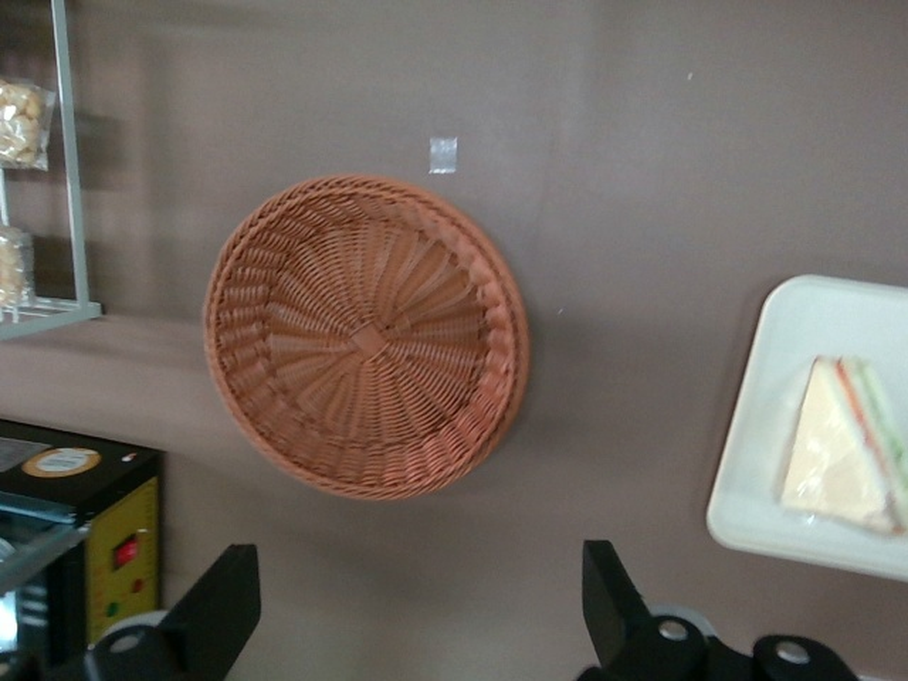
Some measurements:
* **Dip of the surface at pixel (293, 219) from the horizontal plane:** 63°
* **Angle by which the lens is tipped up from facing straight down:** 15°
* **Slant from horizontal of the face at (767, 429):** 2°
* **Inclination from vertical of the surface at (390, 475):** 30°
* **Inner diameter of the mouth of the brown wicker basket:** 27.3 cm
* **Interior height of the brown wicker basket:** 5.0 cm
